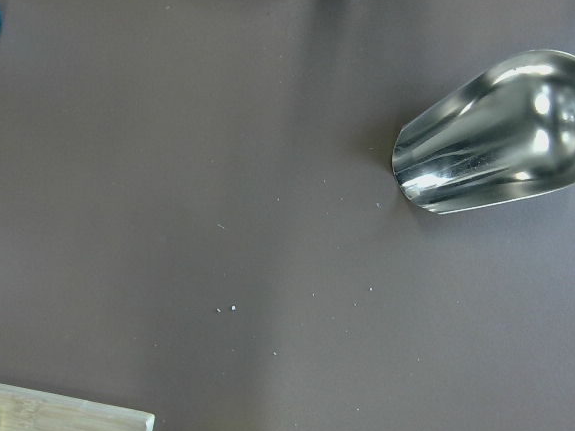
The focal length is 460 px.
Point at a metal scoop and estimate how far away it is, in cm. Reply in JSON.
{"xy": [504, 130], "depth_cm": 32.7}
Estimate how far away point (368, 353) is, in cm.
33.8
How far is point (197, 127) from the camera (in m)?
0.35
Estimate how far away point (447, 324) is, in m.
0.34
